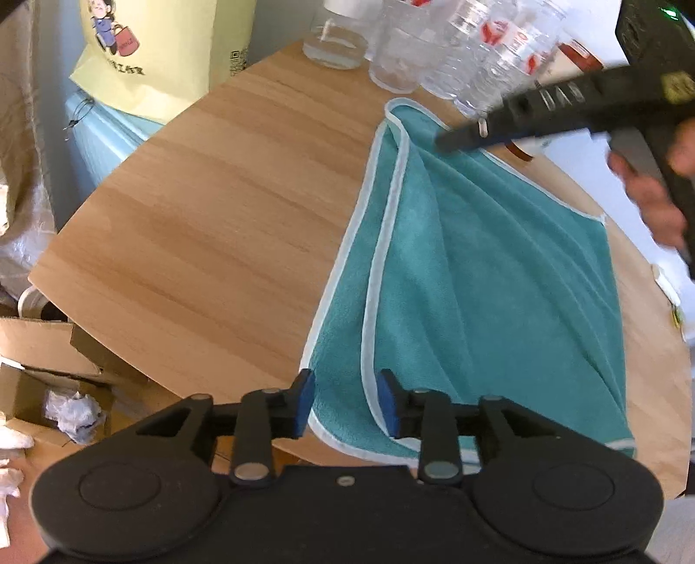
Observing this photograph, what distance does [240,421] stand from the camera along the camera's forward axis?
77mm

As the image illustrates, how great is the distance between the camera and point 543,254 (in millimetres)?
249

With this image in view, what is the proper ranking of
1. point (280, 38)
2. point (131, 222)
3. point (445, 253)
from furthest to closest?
point (280, 38) > point (445, 253) > point (131, 222)

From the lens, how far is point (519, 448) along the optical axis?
0.060m

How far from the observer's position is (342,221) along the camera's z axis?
204 mm

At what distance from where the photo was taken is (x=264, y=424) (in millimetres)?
76

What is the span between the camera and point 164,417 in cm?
7.6

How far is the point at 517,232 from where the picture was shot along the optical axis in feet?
0.813

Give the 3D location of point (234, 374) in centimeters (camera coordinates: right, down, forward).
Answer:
(-5.6, 3.8, 15.0)

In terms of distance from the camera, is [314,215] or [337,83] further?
[337,83]

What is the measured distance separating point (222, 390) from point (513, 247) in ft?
0.781

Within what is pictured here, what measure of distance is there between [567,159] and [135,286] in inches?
20.86

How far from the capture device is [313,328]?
0.171 metres

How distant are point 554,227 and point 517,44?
0.205 meters

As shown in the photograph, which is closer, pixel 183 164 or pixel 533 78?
pixel 183 164

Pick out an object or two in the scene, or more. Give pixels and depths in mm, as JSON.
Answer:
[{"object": "table", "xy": [217, 208], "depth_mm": 181}, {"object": "teal towel", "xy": [478, 278], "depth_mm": 220}]

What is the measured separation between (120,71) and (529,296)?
1.535ft

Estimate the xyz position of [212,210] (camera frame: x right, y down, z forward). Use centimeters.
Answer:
(-8.2, -5.3, 17.9)
